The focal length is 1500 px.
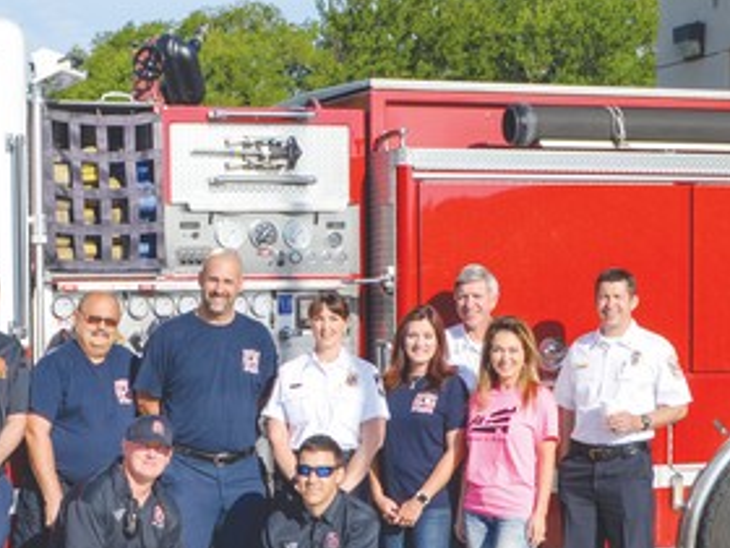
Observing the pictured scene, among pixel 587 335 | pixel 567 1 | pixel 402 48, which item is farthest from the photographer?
pixel 567 1

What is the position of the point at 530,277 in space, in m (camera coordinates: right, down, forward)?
(0.79, 0.02, 7.47)

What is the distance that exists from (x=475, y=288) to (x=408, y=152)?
2.47ft

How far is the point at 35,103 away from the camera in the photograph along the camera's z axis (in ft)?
21.6

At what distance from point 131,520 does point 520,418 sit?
1731 millimetres

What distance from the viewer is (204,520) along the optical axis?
6302mm

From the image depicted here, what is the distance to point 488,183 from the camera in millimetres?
7372

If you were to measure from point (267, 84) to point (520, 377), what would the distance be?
192 ft

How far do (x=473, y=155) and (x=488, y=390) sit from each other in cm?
129

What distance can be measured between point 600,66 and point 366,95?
47464mm

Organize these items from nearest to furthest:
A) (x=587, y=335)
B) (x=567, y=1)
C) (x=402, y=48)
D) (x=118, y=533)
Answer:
(x=118, y=533) → (x=587, y=335) → (x=402, y=48) → (x=567, y=1)

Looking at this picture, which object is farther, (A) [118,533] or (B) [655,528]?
(B) [655,528]

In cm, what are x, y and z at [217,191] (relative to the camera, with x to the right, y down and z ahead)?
(-70, -39, 713)

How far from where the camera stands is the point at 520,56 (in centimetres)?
5000

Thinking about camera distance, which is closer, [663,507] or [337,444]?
[337,444]

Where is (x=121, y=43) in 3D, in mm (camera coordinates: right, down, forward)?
(-10645, -10117, 64843)

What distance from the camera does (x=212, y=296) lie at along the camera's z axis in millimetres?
6318

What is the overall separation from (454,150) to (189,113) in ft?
4.23

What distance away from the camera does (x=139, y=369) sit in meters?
6.35

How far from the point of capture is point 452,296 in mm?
7341

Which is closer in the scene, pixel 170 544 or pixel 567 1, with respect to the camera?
pixel 170 544

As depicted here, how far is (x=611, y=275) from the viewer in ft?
22.9

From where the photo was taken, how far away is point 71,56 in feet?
21.6
